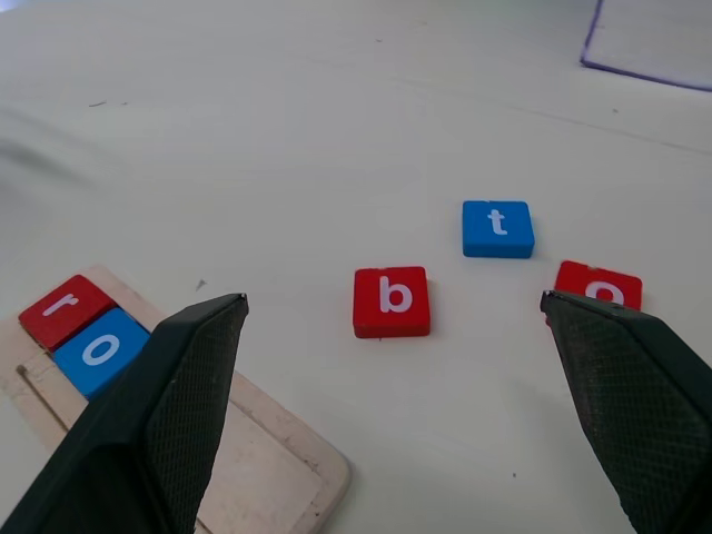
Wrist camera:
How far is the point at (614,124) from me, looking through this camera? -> approx. 26.7 centimetres
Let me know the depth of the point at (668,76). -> approx. 29.3 centimetres
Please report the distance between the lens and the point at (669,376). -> approx. 6.4 centimetres
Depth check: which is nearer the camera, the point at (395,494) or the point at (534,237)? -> the point at (395,494)
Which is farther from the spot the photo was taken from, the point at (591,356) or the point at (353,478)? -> the point at (353,478)
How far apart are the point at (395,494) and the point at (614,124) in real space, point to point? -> approx. 25.4 centimetres
